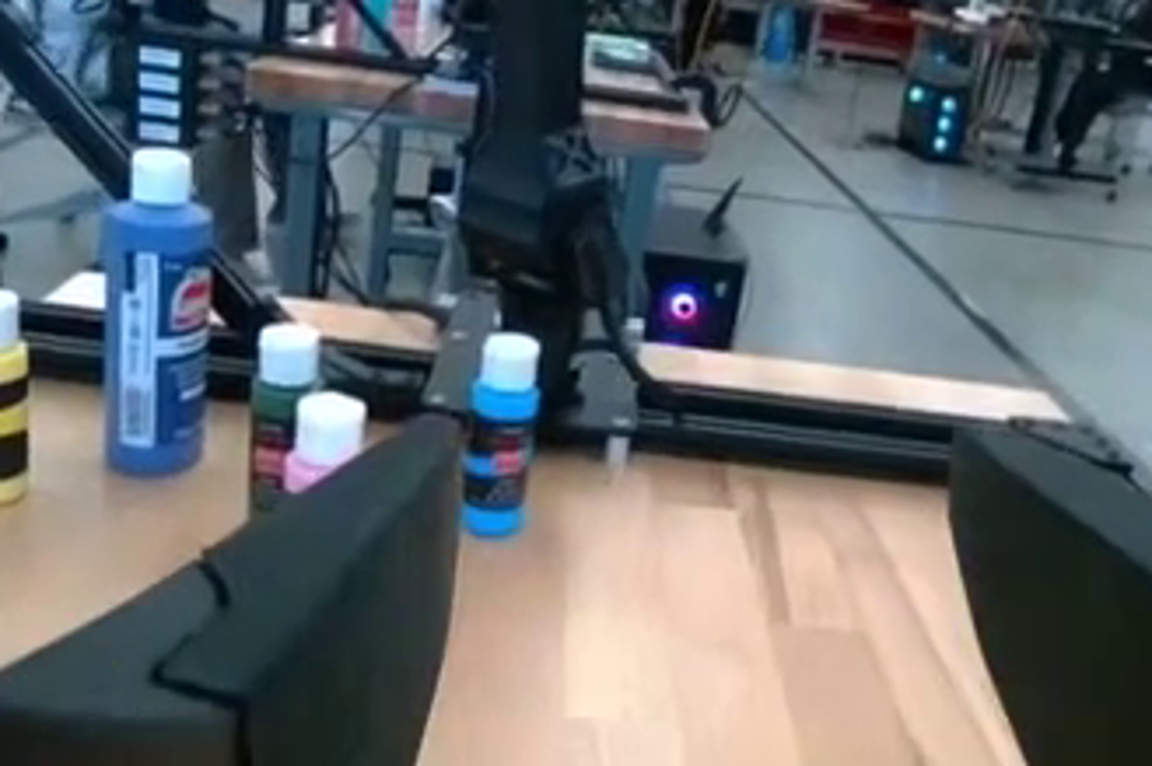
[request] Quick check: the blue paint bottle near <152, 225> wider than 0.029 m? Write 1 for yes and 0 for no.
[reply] 1
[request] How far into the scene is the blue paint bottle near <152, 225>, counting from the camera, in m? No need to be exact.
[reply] about 0.55 m
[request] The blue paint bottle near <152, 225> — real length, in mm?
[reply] about 166 mm
